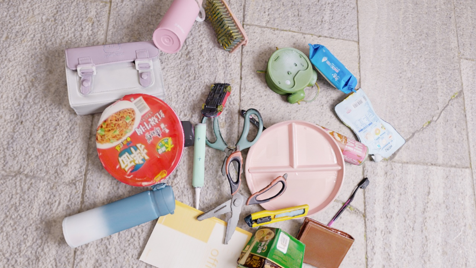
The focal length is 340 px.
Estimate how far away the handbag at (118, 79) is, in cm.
75.5
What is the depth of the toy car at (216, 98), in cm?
80.5
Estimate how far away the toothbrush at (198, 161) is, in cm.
77.5
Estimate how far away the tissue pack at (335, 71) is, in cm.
86.0
